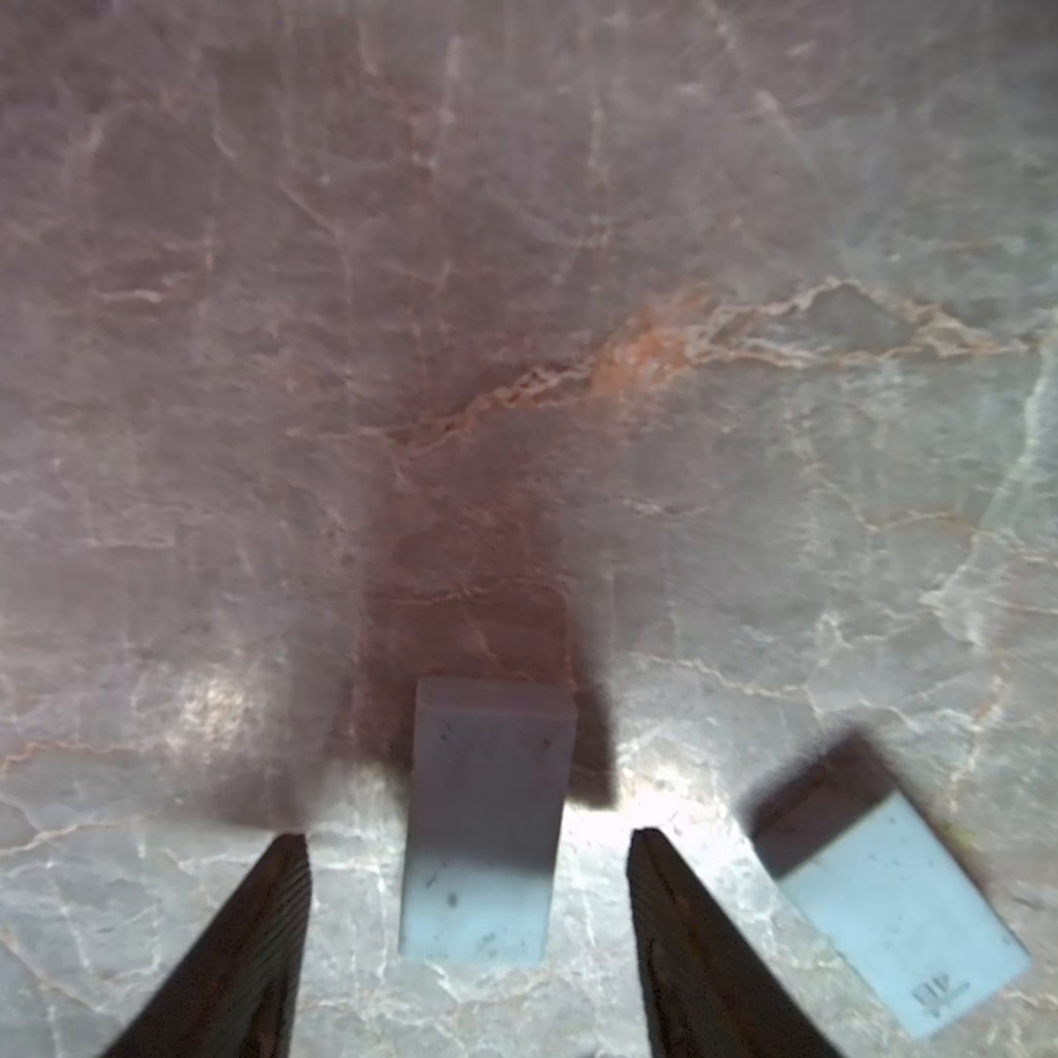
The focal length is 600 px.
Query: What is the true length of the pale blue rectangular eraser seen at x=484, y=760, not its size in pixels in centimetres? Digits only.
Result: 4.7
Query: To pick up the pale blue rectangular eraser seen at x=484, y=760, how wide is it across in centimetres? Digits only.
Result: 2.4
